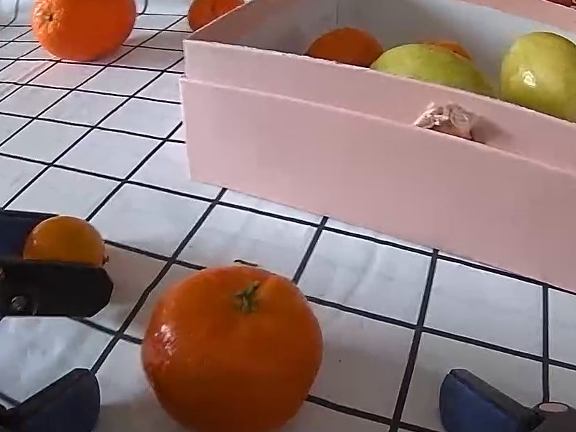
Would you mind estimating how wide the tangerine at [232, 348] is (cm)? 5 cm
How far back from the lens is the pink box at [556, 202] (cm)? 17 cm
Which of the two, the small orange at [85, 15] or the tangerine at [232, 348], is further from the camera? The small orange
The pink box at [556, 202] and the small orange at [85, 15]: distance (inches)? 12 in
